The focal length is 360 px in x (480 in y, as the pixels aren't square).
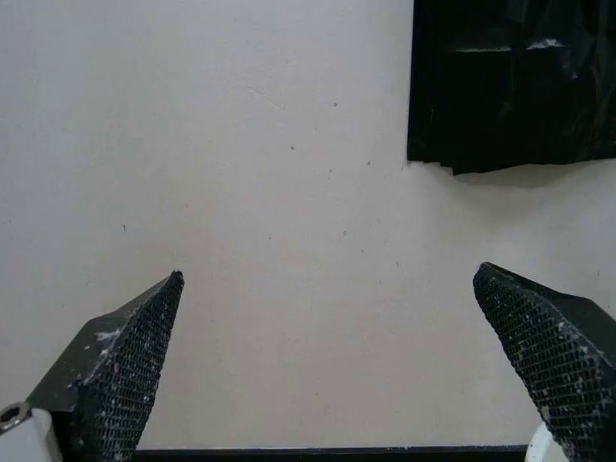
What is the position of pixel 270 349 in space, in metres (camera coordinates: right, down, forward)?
(-0.060, 0.141, 0.567)

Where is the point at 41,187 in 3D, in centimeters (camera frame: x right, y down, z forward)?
(-40.6, -5.0, 54.0)

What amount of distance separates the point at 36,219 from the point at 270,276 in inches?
14.57

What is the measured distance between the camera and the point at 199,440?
59.8 centimetres

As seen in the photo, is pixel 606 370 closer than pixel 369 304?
Yes

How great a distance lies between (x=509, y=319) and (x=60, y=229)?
62.6cm

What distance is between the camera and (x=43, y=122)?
523mm

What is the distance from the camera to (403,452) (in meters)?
0.58

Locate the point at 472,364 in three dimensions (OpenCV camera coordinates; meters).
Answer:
(0.252, 0.153, 0.555)

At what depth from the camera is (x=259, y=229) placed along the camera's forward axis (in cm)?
53.5

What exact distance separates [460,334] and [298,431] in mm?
282

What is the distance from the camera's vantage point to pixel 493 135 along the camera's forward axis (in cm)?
47.1

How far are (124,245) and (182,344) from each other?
0.478 ft

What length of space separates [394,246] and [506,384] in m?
0.24

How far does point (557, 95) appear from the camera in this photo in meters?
0.44

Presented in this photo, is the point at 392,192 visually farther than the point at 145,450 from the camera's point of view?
No

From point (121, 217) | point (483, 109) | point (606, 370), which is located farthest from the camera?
point (121, 217)

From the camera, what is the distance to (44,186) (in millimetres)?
539

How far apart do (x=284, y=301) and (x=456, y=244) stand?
0.26 meters

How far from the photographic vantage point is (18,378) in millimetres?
599

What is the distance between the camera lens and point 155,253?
0.55 metres

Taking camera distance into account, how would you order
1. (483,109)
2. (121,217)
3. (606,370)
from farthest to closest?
(121,217)
(483,109)
(606,370)
